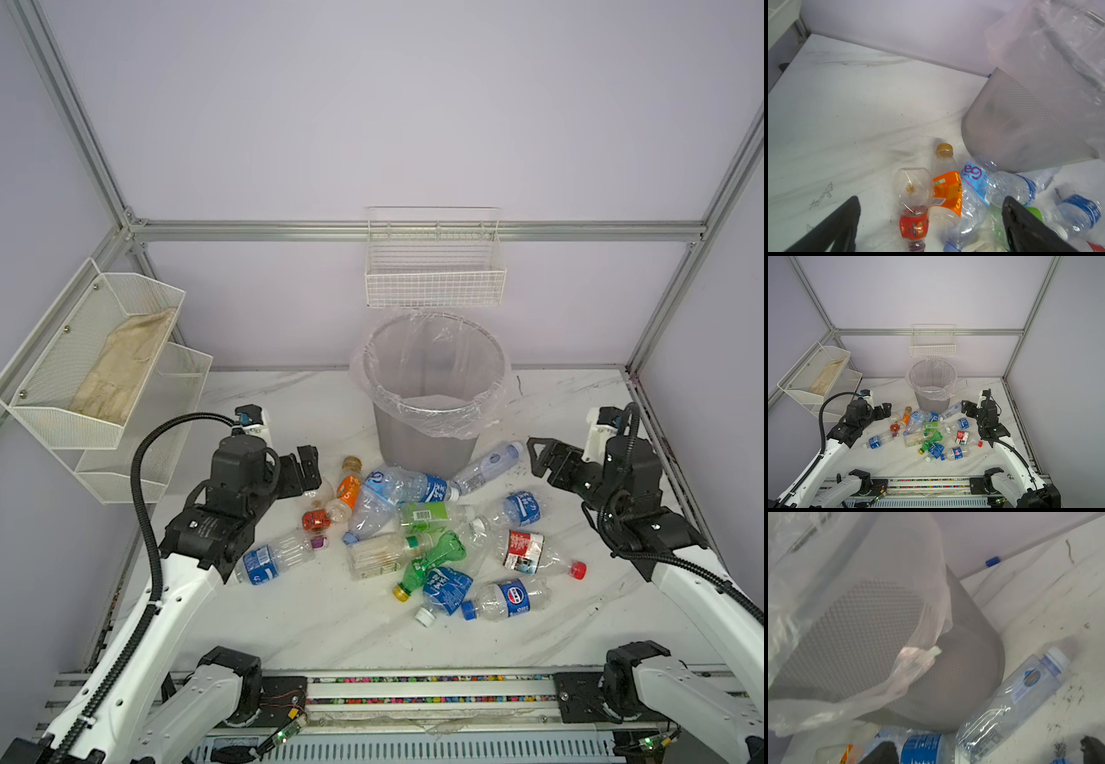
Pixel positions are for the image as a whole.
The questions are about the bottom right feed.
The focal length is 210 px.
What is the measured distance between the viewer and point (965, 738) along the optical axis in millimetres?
292

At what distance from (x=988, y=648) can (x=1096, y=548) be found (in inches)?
10.46

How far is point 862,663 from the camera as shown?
189mm

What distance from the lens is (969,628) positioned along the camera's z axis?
0.908 ft

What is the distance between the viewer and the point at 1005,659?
14.10 inches

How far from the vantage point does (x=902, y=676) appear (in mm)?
213

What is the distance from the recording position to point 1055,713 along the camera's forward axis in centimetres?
26.4

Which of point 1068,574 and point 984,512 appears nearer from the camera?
point 1068,574

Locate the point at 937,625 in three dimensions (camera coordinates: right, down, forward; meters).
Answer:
(0.003, -0.012, 0.214)

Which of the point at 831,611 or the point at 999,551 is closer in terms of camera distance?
the point at 831,611

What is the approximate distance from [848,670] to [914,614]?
66 millimetres

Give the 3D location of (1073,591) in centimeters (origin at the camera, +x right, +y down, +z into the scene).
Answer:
(23.4, -7.6, 32.1)

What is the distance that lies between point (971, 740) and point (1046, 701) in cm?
11.4

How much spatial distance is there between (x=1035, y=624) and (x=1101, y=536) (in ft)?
0.66

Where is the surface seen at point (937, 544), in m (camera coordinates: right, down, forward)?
(0.002, -0.086, 0.212)

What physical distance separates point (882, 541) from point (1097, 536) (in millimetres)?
390

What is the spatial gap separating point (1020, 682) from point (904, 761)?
7.17 inches

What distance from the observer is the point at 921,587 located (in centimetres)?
19.8

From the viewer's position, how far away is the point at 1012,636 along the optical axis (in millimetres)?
368

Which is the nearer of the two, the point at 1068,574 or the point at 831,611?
the point at 831,611

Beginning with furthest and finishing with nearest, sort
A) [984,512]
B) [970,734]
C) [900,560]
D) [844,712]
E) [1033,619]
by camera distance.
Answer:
[984,512] → [1033,619] → [970,734] → [844,712] → [900,560]

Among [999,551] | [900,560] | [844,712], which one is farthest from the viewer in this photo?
[999,551]

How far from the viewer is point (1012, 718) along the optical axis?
268 mm
